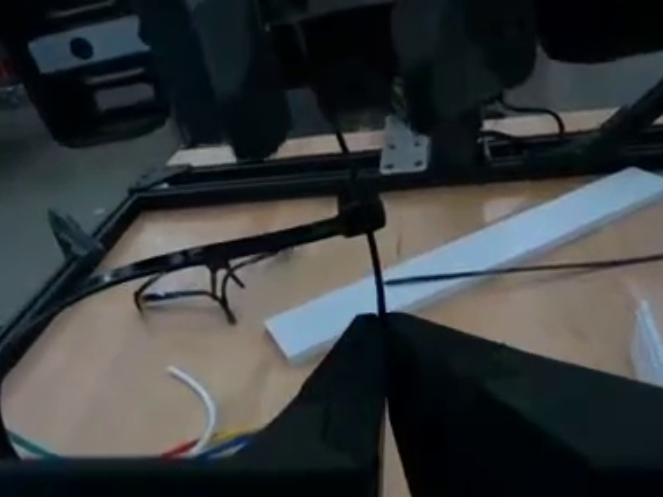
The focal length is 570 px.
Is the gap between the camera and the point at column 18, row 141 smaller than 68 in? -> no
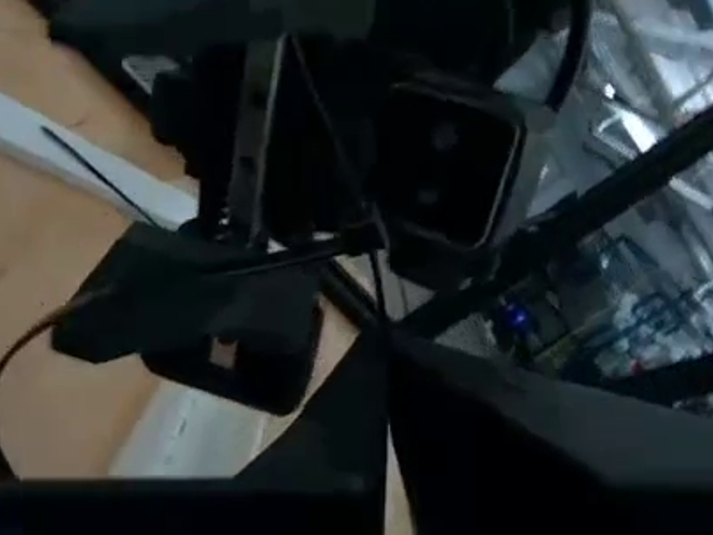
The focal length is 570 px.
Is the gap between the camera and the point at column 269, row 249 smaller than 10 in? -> yes
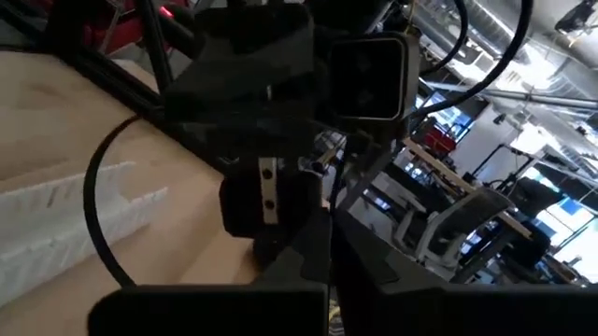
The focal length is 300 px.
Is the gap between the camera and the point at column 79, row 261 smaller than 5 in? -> no
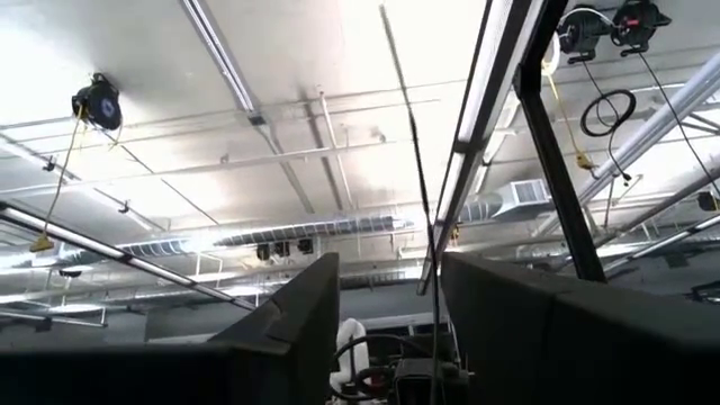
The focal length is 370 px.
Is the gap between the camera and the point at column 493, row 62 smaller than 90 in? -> yes
